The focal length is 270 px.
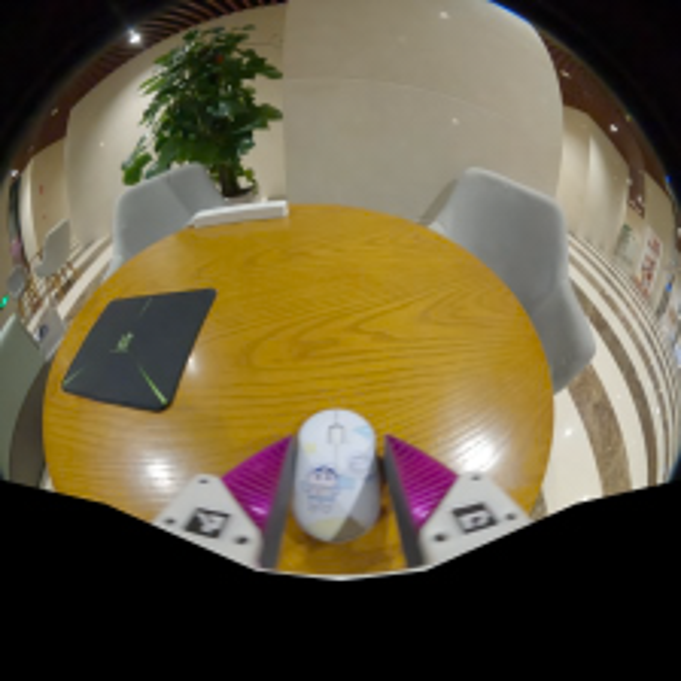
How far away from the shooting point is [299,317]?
1.019 feet

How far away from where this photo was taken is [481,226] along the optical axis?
0.865 meters

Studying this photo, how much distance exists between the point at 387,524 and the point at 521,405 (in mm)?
182

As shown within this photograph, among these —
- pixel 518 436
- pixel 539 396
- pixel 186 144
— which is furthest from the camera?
pixel 186 144

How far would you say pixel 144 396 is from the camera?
221 mm

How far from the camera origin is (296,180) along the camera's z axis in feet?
2.925

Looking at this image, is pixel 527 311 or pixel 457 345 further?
pixel 527 311

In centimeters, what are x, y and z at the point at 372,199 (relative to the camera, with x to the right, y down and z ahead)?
(12.9, -57.7, 98.2)

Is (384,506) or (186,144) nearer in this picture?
(384,506)

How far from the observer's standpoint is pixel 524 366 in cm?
26.3

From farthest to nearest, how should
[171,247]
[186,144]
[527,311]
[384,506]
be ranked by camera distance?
[186,144] > [527,311] > [171,247] > [384,506]

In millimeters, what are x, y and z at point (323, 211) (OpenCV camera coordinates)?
(-40, -302, 576)

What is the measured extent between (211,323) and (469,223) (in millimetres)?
976

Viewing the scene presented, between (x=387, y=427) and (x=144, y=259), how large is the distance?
580mm

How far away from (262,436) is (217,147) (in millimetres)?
1603

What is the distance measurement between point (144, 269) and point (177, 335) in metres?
0.276

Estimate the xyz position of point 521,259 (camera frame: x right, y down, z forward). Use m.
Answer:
(0.700, -0.309, 0.822)

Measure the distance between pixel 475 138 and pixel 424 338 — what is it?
43.47 inches

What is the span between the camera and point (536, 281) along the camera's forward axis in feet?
2.646

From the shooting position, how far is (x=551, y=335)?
0.663 m

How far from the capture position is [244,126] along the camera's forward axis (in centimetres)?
97.1

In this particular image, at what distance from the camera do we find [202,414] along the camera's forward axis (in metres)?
0.217

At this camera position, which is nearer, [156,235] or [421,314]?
[421,314]
